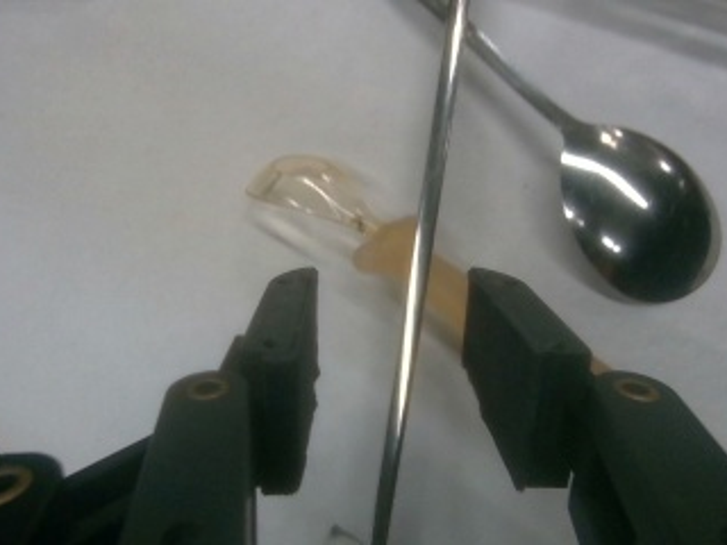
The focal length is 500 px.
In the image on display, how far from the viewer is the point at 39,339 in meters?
0.159

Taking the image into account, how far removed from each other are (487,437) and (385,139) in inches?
3.81

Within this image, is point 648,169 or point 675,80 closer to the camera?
point 648,169

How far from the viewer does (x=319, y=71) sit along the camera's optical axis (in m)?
0.178

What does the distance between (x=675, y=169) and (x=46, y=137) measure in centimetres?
21.6

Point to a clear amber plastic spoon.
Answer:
[305, 189]

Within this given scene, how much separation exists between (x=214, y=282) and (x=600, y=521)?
4.91 inches

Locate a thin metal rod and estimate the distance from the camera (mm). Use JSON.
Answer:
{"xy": [435, 171], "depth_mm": 157}

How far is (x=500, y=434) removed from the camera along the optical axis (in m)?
0.084

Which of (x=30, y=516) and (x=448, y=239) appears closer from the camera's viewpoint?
(x=30, y=516)

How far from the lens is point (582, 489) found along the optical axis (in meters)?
0.069

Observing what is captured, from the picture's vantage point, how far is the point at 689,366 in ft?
0.417

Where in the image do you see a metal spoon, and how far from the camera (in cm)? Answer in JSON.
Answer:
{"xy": [637, 214], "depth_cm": 13.2}

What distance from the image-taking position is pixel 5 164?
7.41 inches

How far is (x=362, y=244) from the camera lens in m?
0.152

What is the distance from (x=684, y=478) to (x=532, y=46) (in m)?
0.151

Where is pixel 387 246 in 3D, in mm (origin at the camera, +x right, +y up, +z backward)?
(7, 7, -141)

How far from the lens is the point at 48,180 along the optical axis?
182 mm

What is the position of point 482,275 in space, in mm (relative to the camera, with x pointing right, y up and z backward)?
(23, -1, -97)

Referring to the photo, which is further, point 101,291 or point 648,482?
point 101,291
